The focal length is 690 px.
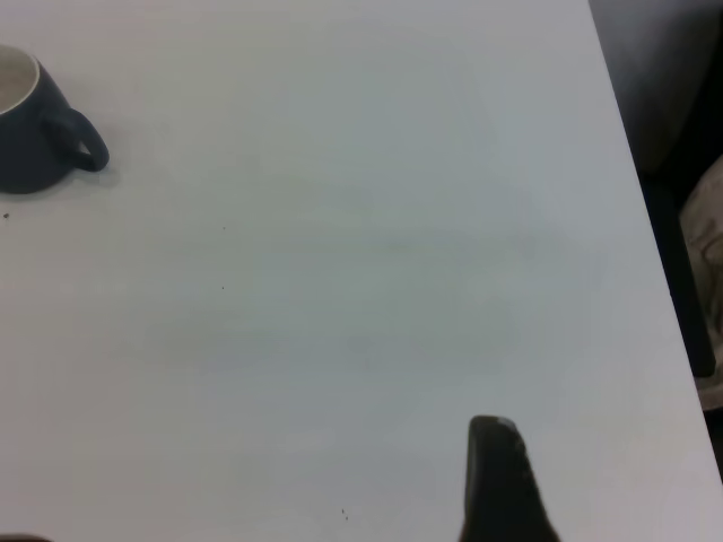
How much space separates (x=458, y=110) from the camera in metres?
0.617

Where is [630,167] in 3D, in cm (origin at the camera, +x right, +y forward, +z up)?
(23.5, 59.0, 9.3)

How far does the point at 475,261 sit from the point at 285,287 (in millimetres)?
151

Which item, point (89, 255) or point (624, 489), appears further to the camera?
point (89, 255)

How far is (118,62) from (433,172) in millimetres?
307

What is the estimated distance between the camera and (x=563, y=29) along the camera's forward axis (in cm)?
66.7

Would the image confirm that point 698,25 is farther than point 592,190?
Yes

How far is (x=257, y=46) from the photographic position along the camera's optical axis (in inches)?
25.52

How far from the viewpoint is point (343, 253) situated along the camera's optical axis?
544mm

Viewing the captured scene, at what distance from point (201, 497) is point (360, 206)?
0.837 ft

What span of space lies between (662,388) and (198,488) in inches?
13.05

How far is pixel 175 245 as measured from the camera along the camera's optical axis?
0.544 meters

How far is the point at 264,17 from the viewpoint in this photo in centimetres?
66.7

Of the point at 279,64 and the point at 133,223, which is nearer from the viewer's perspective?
the point at 133,223

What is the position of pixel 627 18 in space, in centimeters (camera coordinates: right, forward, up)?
(38.9, 99.2, 37.0)

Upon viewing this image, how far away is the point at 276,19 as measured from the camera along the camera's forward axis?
666mm

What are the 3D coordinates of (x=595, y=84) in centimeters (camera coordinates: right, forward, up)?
(22.0, 63.5, 17.7)

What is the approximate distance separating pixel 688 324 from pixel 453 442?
0.488 metres

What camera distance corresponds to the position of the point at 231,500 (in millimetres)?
454

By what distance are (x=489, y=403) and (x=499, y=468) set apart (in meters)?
0.397

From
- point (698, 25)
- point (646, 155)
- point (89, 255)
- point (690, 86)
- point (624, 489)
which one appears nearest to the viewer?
point (624, 489)

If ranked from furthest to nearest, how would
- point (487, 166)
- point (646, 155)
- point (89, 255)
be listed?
point (646, 155) → point (487, 166) → point (89, 255)

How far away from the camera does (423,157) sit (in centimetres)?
59.1
